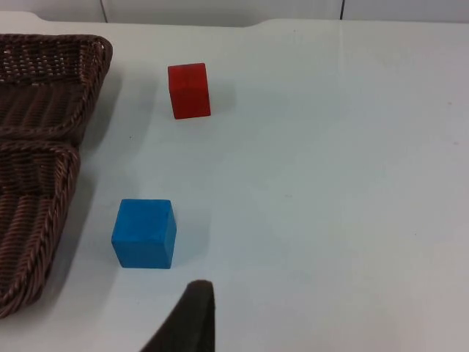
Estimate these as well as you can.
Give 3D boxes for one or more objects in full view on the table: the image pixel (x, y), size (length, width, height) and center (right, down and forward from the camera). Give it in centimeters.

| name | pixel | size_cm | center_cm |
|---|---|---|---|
| blue cube | [144, 232] | [5.2, 4.9, 4.8] | [-8.4, 5.9, 43.5] |

